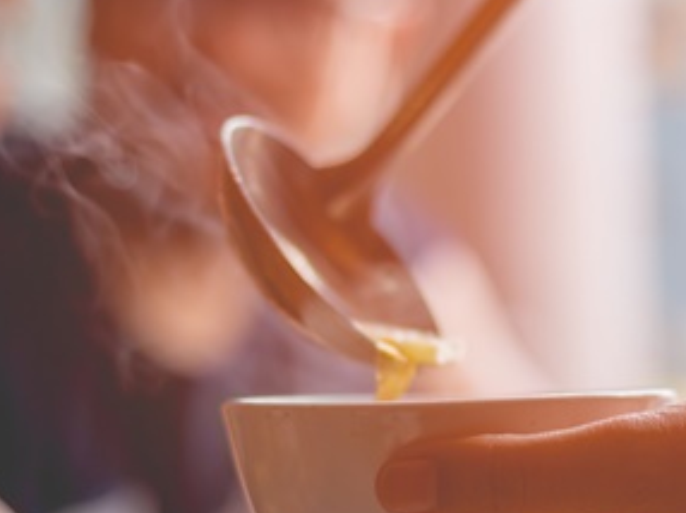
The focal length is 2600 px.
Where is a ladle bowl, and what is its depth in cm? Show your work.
Pixel: (313, 245)
Endpoints: (224, 125), (423, 334)
Size in pixels = sqrt((423 - 224)^2 + (334 - 125)^2) = 289 px
Real size: about 8.4 cm
Depth = focal length * real size / size in pixels = 2600 * 8.4 / 289 = 75.6 cm
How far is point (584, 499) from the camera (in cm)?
63.0
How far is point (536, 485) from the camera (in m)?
0.63
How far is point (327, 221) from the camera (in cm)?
78.1
